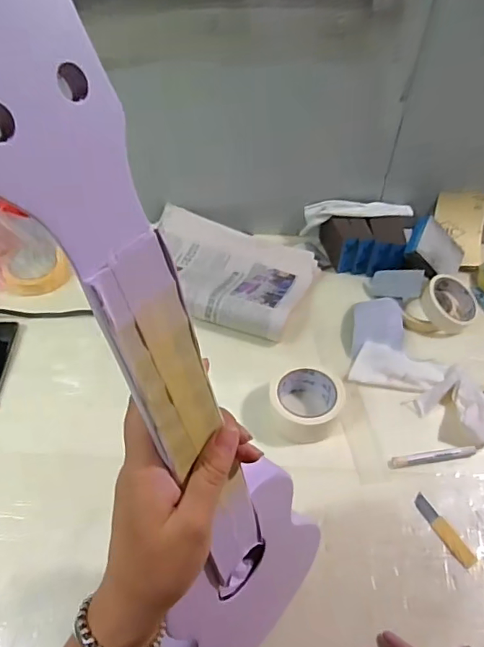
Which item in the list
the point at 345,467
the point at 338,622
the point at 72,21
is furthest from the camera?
the point at 345,467

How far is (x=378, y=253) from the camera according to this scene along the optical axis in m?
0.830

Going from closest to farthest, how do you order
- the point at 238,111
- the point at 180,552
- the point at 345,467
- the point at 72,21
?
the point at 72,21, the point at 180,552, the point at 345,467, the point at 238,111

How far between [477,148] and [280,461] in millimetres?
592

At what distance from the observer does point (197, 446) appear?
0.254 meters

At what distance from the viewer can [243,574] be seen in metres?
0.392

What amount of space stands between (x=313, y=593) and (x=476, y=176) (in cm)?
70.7

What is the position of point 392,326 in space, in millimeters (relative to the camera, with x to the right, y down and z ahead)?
(223, 14, 753)

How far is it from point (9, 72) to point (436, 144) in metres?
0.825

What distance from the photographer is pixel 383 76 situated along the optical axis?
75.5cm

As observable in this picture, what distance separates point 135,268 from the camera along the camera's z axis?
190 mm

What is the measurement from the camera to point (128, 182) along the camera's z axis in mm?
187

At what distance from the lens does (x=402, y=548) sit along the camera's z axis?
0.560 m

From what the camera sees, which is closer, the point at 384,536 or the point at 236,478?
the point at 236,478

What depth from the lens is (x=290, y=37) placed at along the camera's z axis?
746mm

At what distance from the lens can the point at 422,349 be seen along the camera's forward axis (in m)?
0.813

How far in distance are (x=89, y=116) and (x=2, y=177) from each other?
3.6 centimetres

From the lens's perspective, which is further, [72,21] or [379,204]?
[379,204]

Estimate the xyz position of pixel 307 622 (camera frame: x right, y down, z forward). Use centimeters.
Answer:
(7.4, 33.8, 50.1)

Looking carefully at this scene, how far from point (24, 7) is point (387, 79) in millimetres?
691

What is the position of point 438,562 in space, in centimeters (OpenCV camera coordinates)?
(23.3, 28.6, 54.6)

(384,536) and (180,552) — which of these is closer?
(180,552)

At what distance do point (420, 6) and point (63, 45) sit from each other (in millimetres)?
658
